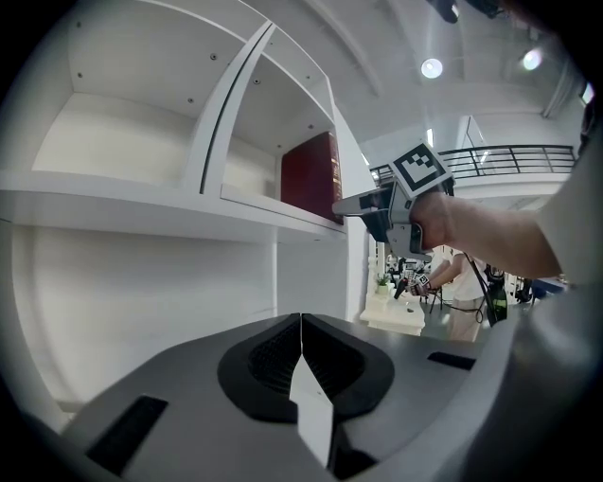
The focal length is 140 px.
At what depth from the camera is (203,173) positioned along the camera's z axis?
0.105 meters

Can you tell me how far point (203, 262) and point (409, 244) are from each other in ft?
1.393

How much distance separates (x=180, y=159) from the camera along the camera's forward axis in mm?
254

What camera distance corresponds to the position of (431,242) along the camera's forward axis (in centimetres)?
15.9

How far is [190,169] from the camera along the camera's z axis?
9.5cm

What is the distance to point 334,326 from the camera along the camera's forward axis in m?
0.084

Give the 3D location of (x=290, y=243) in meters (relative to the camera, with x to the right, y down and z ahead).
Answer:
(-0.034, 0.009, 0.427)

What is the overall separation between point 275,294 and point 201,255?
0.912 ft

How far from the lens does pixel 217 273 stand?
1.114 feet

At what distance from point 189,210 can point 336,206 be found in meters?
0.219

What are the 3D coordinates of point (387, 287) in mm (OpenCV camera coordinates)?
(794, 427, 1169)

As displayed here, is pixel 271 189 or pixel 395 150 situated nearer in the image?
pixel 271 189

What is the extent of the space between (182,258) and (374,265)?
1.259 metres

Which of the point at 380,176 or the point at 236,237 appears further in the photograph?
the point at 380,176

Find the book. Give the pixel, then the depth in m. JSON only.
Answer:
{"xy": [310, 176], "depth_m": 0.318}

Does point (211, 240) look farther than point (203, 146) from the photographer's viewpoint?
Yes

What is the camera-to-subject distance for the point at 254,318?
413 mm

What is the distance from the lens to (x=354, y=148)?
133.2 cm
